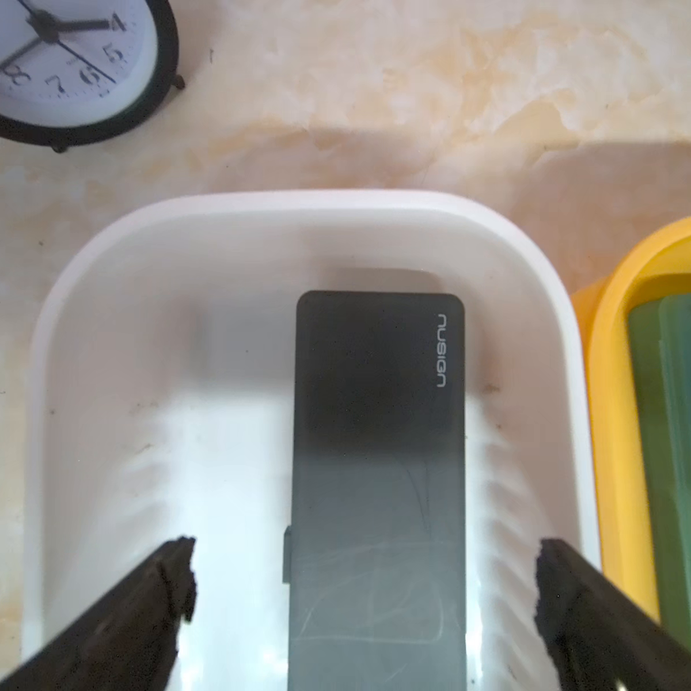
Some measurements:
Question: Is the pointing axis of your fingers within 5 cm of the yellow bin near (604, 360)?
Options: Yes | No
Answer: No

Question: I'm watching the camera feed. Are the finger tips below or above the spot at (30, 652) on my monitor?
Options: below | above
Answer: above

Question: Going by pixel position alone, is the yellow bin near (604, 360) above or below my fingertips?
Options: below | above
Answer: above

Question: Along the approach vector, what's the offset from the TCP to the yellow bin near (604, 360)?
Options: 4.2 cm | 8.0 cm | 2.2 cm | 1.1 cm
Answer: 4.2 cm

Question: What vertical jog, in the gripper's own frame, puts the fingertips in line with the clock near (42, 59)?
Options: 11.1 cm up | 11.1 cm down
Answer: 11.1 cm up

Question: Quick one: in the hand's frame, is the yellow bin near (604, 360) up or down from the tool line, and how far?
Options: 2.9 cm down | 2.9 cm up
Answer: 2.9 cm up

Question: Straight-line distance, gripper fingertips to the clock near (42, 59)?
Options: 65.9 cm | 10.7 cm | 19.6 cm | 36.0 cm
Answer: 19.6 cm

